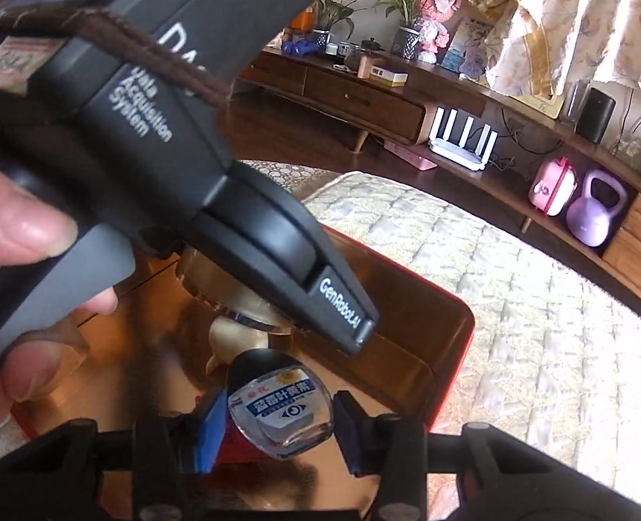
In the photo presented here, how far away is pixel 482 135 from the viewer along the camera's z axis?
1.490 m

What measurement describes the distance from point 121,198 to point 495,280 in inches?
12.71

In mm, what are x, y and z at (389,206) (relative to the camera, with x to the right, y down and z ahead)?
(64, -51, 371)

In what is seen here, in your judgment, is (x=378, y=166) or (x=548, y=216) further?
(x=378, y=166)

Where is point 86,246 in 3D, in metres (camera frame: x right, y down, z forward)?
(-0.066, -0.005, 0.102)

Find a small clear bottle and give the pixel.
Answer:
(282,412)

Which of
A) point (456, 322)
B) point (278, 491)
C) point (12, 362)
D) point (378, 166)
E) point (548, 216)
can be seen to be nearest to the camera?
point (12, 362)

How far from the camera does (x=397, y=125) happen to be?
1.541m

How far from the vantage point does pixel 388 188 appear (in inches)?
15.72

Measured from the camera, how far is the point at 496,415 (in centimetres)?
22.3

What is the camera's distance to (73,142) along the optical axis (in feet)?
0.203

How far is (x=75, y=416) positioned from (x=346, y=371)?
151 millimetres

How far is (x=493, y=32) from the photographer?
130.8cm

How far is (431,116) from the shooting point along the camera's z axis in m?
1.484

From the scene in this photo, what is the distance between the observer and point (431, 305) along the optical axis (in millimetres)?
216

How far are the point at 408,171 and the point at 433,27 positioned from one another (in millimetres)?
660

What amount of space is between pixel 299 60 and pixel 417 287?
1.709 meters
